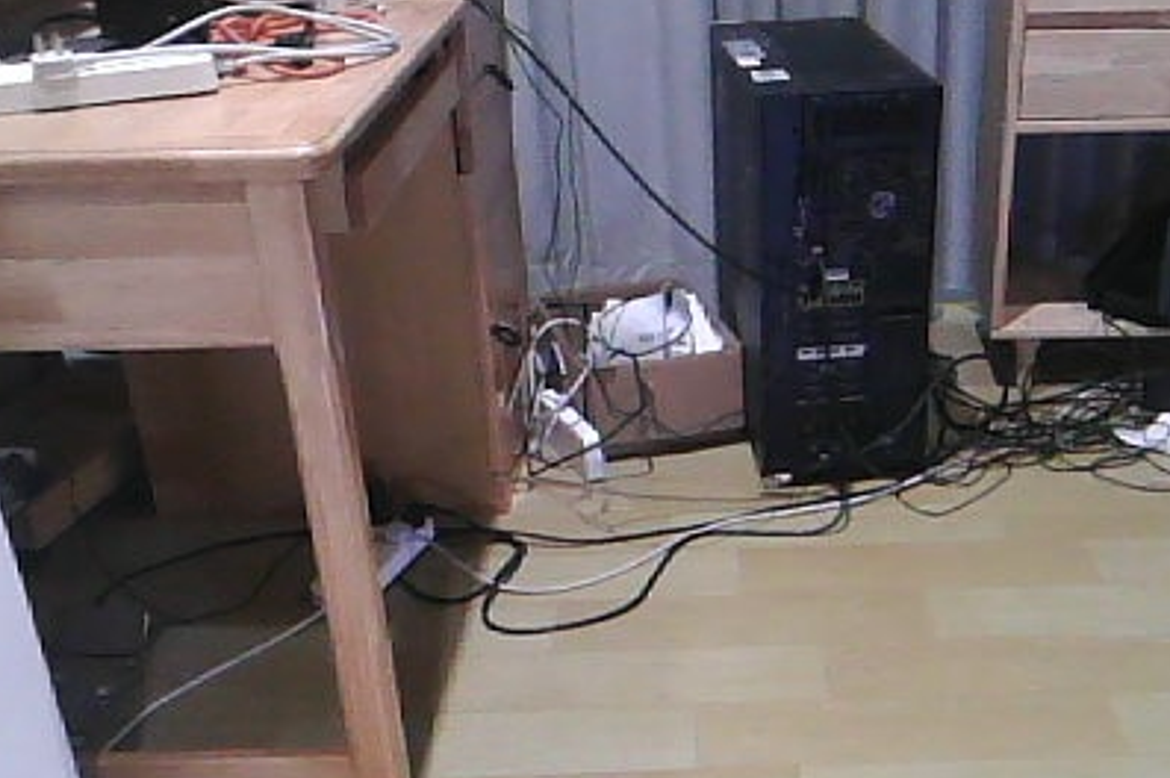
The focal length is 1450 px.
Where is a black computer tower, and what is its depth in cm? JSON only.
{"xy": [823, 110], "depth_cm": 192.6}
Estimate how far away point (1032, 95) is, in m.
2.256
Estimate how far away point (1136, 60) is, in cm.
223.1
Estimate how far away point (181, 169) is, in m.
1.132
